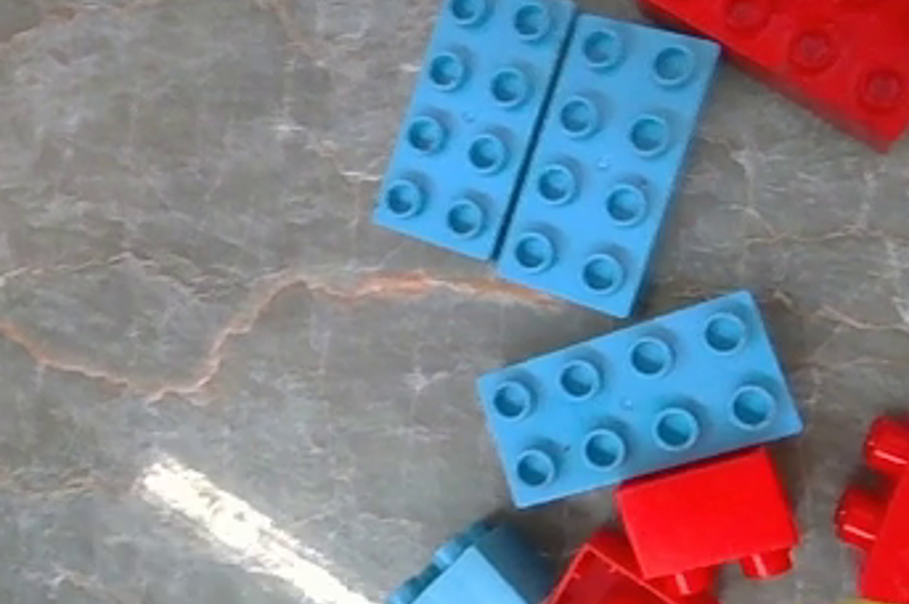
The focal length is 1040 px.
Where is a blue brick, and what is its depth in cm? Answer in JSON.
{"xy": [679, 388], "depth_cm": 22.3}
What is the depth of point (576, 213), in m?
0.23
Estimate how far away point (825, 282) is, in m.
0.23
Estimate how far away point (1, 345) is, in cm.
32.7
